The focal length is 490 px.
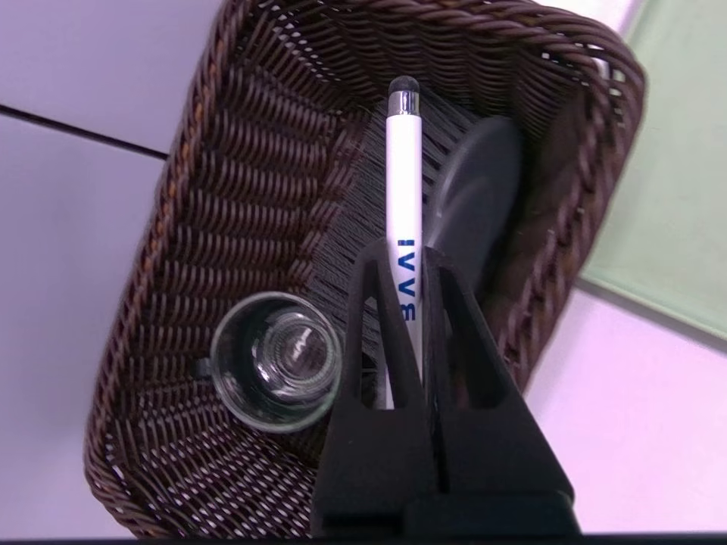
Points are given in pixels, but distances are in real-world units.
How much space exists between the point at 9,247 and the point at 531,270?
215 mm

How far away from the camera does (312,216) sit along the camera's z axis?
325 millimetres

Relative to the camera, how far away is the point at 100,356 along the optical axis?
267 mm

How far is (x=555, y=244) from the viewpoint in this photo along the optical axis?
17.8 centimetres

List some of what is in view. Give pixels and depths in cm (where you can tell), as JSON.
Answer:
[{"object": "grey-bristled brush", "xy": [478, 182], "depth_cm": 22.2}, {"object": "clear glass cup", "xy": [277, 362]}, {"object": "thin white pen", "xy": [404, 182], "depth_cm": 12.4}]

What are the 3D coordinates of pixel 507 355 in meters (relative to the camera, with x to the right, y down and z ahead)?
(0.055, 0.032, 0.186)

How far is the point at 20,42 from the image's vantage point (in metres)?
0.18

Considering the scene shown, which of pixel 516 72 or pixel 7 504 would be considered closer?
pixel 516 72

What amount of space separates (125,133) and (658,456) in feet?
1.01

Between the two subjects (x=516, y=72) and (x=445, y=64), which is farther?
(x=445, y=64)

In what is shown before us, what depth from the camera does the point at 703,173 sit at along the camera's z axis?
237 mm

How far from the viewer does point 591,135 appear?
17.0cm

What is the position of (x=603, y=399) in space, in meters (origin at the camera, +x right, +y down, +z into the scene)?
(0.129, 0.068, 0.258)

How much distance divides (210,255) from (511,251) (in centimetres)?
16.6

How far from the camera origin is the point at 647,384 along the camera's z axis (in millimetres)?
248

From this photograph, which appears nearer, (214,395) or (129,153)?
(129,153)

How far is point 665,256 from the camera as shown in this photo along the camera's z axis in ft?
0.80

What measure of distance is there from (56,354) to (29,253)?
0.192 ft
